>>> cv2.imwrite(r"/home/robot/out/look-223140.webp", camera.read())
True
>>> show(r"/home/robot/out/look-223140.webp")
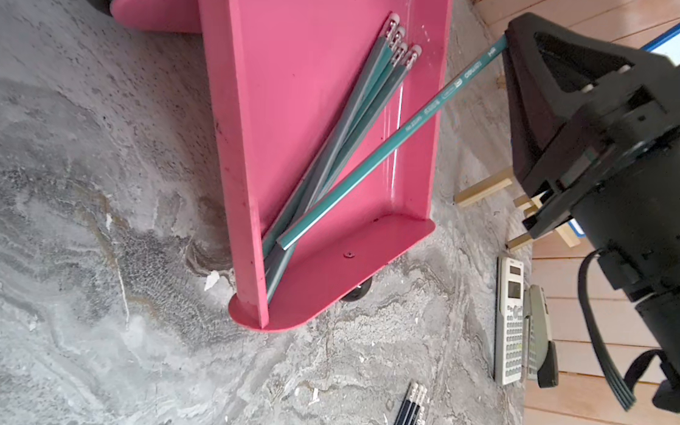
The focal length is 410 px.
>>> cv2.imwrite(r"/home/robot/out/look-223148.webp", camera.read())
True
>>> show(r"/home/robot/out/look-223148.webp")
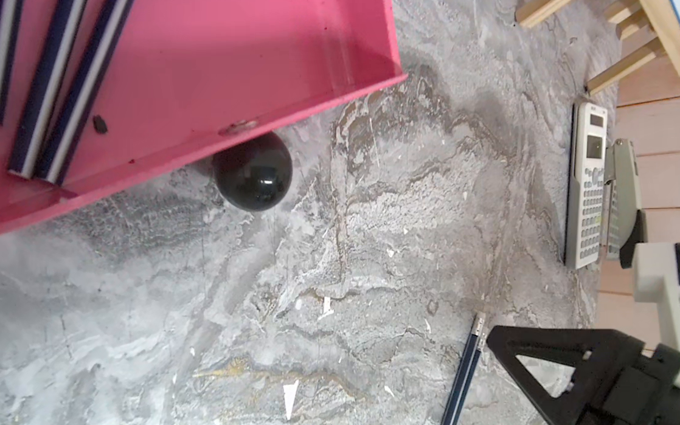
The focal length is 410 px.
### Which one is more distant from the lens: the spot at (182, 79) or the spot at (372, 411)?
spot at (372, 411)

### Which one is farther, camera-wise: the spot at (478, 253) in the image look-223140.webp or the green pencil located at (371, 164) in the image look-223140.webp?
spot at (478, 253) in the image look-223140.webp

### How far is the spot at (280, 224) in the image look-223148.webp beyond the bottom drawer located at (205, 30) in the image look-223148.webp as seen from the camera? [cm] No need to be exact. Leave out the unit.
3

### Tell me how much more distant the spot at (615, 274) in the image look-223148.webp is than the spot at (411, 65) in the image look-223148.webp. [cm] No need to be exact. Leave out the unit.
31

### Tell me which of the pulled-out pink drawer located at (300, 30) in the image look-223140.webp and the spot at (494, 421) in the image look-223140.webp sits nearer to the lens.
pulled-out pink drawer located at (300, 30) in the image look-223140.webp

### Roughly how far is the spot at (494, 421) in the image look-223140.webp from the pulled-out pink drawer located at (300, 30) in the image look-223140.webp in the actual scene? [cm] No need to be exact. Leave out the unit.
54

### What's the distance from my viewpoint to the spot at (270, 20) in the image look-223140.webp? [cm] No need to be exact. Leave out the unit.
20

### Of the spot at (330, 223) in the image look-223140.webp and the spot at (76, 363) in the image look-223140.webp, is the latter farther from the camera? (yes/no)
No.

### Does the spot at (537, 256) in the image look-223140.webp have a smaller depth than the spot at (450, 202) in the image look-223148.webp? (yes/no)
No.

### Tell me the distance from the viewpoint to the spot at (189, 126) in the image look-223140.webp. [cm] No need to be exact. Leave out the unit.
24

